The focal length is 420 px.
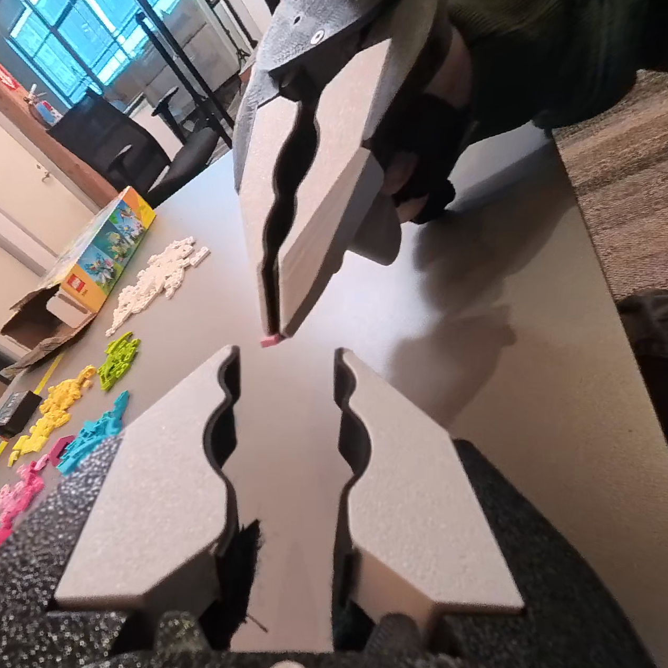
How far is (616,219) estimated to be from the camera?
1.15m

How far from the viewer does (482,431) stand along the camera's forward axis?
0.16 metres

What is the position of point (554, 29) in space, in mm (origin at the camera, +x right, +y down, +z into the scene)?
(86, -119, 205)

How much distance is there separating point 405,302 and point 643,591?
0.495ft

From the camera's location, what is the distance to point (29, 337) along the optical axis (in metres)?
0.62

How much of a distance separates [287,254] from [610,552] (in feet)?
0.42

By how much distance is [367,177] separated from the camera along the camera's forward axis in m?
0.15

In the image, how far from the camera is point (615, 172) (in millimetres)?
1261

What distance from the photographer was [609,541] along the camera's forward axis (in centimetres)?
11.6

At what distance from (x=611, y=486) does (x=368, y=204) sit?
4.49 inches

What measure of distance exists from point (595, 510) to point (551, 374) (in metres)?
0.05

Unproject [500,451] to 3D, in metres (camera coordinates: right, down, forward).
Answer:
(0.056, 0.042, 0.149)

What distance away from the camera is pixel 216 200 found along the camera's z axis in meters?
0.58

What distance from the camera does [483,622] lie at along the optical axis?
2.28 inches

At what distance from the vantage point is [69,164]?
10.817ft

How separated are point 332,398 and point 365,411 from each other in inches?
4.30

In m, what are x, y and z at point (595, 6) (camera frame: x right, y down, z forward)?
(0.100, -0.125, 0.204)
